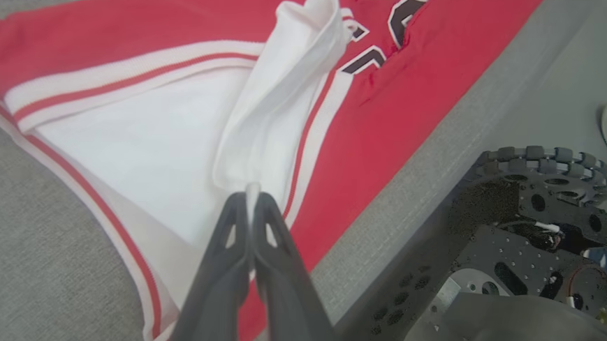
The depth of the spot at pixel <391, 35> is 21.9 centimetres.
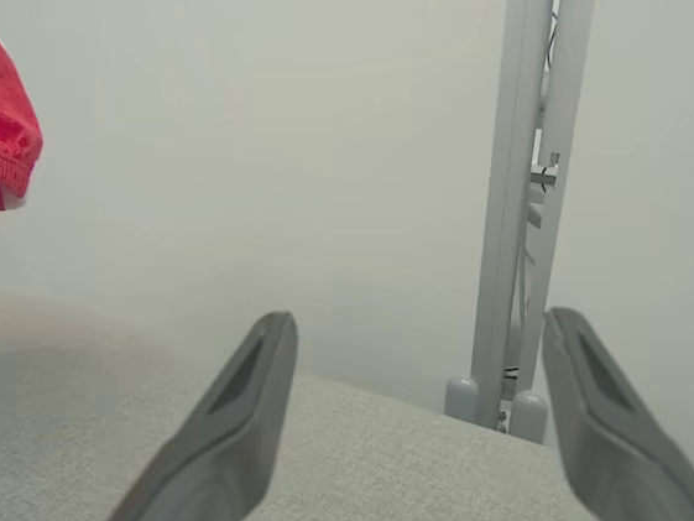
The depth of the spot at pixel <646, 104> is 49.9 centimetres.
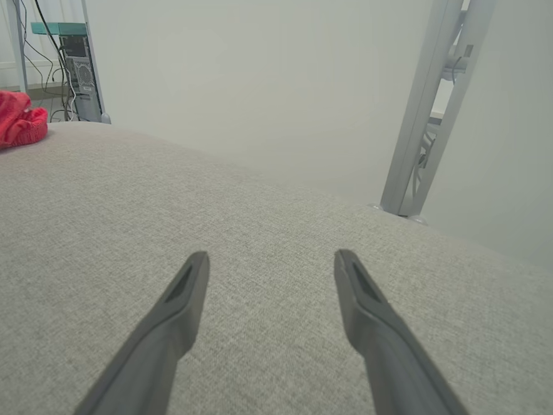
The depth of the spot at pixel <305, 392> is 10.5 centimetres.
